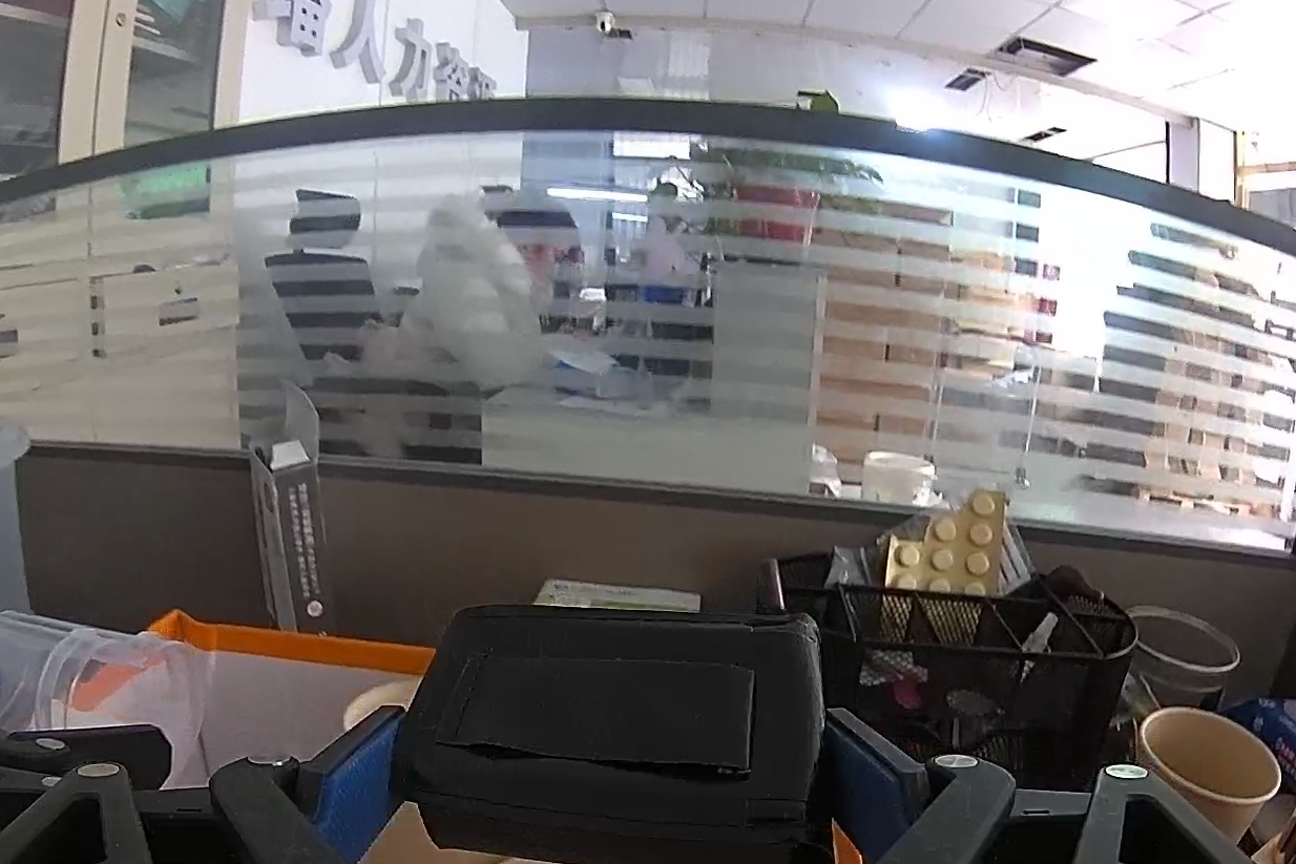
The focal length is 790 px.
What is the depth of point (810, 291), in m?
0.399
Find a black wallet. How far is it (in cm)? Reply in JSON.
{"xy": [623, 739], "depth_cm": 12.2}
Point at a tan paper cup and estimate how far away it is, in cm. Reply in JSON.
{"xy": [1217, 763], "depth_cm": 27.0}
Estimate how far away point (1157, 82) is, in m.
3.290
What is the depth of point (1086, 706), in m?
0.333
